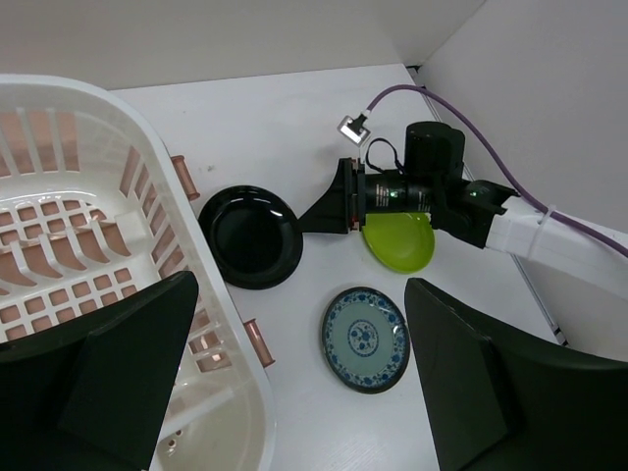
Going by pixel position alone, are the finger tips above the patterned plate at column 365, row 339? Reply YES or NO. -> YES.
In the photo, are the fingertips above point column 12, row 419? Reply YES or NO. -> YES.
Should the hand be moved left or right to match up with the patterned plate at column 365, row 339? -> Right.
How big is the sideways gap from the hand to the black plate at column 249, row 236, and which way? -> 8.5 centimetres to the left.
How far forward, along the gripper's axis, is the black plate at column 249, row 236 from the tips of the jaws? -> 25.9 centimetres.
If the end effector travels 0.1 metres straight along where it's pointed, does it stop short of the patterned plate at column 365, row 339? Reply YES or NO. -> YES.
